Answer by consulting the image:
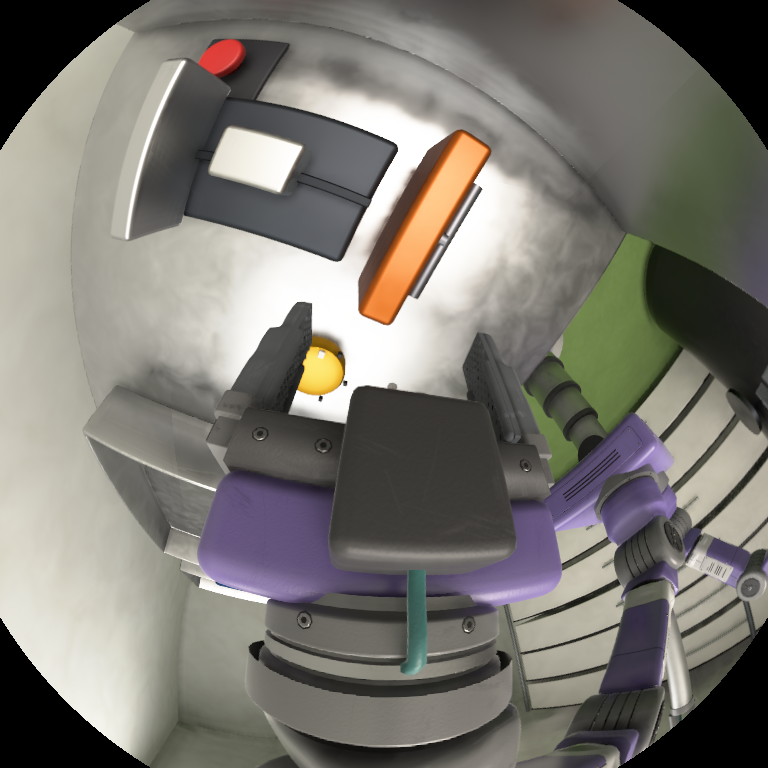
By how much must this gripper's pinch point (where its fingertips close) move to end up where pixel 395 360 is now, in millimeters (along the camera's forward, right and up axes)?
(228, 11, 5)

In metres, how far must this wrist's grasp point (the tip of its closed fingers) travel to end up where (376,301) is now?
0.047

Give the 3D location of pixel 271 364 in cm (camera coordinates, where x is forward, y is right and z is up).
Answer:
(10.1, -4.5, 0.8)

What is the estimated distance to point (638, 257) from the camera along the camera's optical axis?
103.9 cm

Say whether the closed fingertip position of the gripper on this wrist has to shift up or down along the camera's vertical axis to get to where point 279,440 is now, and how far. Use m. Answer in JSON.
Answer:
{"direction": "down", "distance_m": 0.043}

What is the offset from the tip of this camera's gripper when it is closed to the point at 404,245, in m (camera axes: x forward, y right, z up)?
(0.010, 0.008, 0.065)

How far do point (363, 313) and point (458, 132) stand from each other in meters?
0.150

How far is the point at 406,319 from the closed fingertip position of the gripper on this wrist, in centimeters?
20.0

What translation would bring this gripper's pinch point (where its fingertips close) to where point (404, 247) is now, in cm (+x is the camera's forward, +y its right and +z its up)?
(1.1, 0.9, 6.4)

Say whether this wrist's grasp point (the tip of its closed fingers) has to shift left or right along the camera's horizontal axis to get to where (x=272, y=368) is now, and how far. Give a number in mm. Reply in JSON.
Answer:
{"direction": "left", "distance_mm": 49}

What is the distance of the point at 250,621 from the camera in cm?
231.1

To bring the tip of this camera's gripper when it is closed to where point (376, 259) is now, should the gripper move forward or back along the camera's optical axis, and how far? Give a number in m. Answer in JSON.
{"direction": "forward", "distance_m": 0.042}

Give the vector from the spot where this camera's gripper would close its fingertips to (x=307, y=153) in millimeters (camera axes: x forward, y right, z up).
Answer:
(6, -69, 163)

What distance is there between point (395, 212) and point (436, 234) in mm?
65

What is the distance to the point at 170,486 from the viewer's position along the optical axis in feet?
1.825

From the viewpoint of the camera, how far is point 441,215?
0.153 meters

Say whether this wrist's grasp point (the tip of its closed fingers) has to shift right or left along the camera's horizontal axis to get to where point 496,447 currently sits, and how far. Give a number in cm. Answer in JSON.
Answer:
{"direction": "right", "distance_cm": 1.7}

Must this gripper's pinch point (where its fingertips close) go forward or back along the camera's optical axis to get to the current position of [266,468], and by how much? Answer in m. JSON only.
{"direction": "back", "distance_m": 0.095}

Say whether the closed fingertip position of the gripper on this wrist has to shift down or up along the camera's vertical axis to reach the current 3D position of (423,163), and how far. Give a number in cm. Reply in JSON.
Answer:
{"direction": "up", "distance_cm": 15.5}
